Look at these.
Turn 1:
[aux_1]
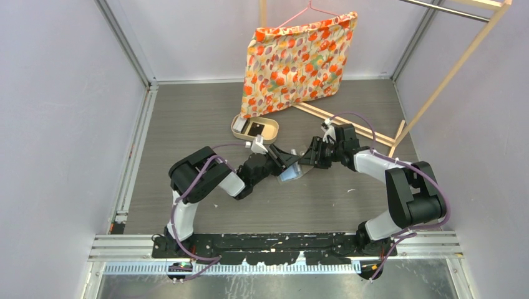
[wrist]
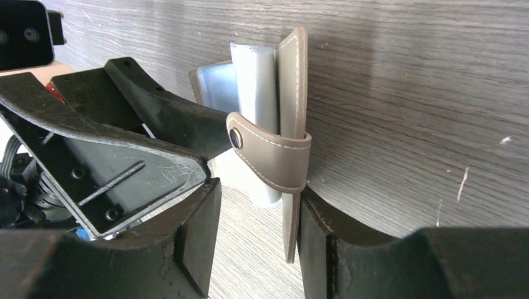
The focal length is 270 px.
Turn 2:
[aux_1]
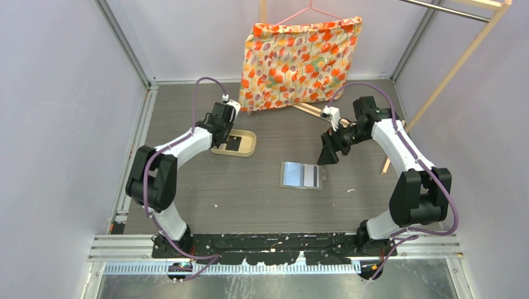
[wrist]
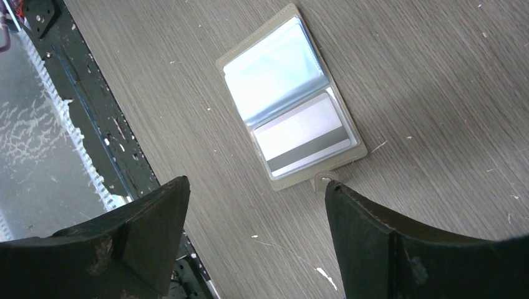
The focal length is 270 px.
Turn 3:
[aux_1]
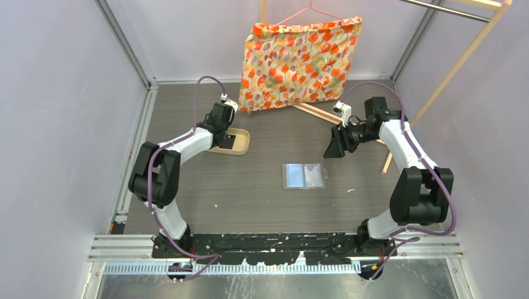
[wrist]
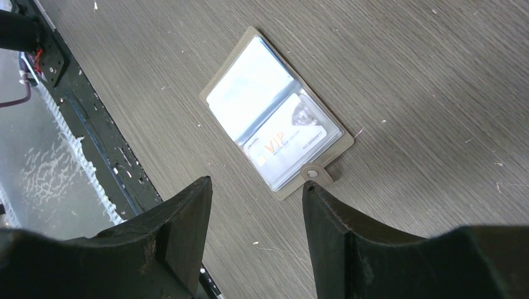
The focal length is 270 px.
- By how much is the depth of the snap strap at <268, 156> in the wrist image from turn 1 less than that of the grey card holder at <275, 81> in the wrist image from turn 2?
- 15.3 cm.
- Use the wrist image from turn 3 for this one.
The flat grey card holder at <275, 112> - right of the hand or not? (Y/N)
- Y.
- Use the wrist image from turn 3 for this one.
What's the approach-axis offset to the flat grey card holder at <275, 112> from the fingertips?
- 12.6 cm.
